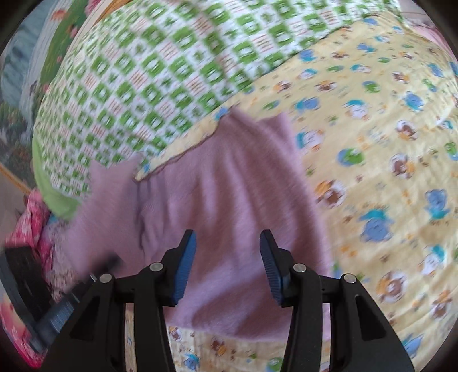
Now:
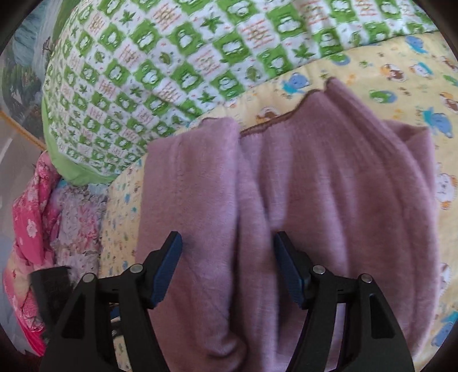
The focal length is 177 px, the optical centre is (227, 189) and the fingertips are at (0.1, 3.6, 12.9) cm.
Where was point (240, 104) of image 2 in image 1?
[190, 134]
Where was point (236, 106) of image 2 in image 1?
[187, 135]
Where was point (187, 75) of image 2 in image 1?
[155, 119]
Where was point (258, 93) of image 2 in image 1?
[200, 124]
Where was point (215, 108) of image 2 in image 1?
[174, 140]
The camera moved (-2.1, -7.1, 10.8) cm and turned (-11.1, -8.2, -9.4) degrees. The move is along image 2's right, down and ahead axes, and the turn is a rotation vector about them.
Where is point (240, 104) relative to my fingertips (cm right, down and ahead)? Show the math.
Match in image 1: (190, 134)
Lens distortion: too large to triangulate
Depth ≈ 22.0 cm
Right of the camera ≈ 1.8 cm
Down from the camera ≈ -11.4 cm
From the fingertips = (right, down, depth) - fingertips = (1.8, -11.4, 22.0) - (0.1, 3.6, 12.9) = (1.7, -15.0, 9.1) cm
Between the fingers? no
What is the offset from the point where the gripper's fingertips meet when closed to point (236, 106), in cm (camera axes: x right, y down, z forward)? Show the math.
Match in image 1: (187, 135)
Lens distortion: too large to triangulate
Depth ≈ 22.5 cm
Right of the camera ≈ 1.2 cm
Down from the camera ≈ -11.5 cm
From the fingertips = (right, down, depth) - fingertips = (1.2, -11.5, 22.5) - (0.1, 3.6, 12.9) = (1.1, -15.1, 9.6) cm
Between the fingers? no
